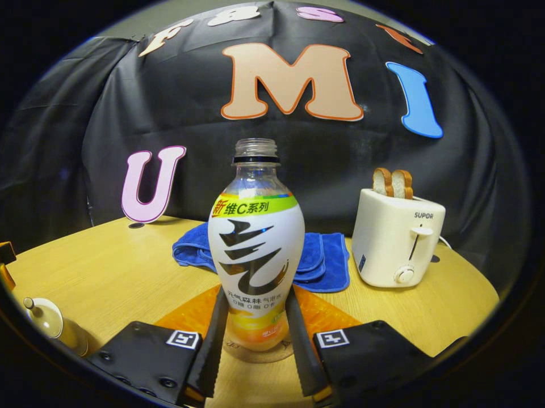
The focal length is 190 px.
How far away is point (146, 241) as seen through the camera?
383 millimetres

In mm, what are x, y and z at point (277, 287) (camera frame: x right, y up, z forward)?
(3, -52, 91)

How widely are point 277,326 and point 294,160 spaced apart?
42.5cm

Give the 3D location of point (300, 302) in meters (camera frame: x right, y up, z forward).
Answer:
(0.020, -0.075, 0.105)

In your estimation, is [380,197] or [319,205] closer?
[380,197]

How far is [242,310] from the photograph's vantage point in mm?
97

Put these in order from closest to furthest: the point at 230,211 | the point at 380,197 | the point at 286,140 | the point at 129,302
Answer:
the point at 230,211 → the point at 129,302 → the point at 380,197 → the point at 286,140

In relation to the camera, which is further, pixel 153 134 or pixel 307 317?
pixel 153 134

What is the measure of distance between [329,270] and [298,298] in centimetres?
20.7

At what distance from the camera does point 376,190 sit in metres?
0.33

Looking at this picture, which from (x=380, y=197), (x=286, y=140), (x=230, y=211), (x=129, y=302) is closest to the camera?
(x=230, y=211)

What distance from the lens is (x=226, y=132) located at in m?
0.48

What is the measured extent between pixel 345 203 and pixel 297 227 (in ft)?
1.33

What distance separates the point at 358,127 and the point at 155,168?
681mm

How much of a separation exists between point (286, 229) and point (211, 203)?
1.690 feet

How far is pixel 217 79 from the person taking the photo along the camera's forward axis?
16.54 inches

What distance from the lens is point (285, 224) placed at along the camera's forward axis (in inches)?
3.34

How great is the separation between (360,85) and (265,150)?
18.85 inches

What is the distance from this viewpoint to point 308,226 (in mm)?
498

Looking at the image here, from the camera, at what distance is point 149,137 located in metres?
0.54

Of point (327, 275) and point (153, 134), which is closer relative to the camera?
point (327, 275)

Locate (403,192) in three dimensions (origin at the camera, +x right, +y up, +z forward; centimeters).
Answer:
(24.1, 2.5, 27.1)

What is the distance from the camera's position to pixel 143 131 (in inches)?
21.10
